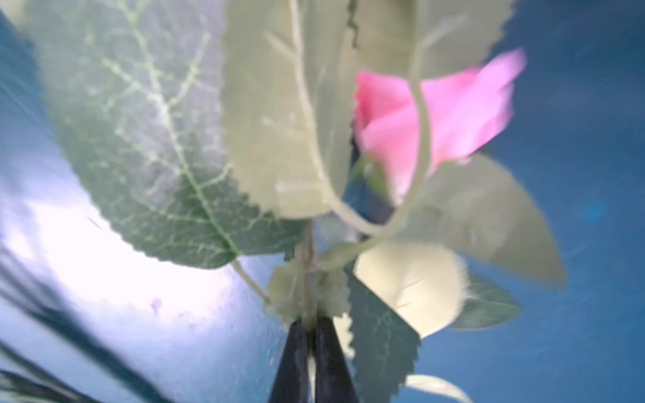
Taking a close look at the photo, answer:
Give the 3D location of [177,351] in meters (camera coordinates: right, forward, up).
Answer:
(-0.072, 0.155, -0.069)

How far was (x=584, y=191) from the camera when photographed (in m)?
0.206

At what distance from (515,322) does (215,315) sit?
19.6 centimetres

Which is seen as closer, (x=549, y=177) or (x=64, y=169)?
(x=64, y=169)

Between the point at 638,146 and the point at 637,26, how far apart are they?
2.79 inches

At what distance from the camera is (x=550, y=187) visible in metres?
0.197

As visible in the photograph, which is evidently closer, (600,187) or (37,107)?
(37,107)

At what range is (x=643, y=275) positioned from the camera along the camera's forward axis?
9.83 inches

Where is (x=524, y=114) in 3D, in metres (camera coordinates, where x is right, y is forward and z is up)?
(0.113, 0.175, 0.046)

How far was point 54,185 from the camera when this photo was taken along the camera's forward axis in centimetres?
11.7

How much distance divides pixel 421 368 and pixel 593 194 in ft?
0.500

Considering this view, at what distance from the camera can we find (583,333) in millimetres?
248

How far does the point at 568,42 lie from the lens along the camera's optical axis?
0.170m

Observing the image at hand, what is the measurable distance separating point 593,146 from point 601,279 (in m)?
0.097

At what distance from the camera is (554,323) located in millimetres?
235

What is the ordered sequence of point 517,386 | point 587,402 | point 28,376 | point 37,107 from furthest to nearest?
point 587,402
point 517,386
point 28,376
point 37,107

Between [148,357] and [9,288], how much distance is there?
2.56 inches

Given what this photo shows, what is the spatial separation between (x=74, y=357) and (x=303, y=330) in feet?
0.414

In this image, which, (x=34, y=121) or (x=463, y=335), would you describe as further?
(x=463, y=335)

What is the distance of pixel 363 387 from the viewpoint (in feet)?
0.402

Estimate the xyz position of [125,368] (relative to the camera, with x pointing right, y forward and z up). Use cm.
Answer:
(-9.6, 15.0, -7.4)

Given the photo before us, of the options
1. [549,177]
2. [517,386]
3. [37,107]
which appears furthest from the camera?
[517,386]

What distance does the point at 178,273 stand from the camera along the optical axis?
0.143 metres
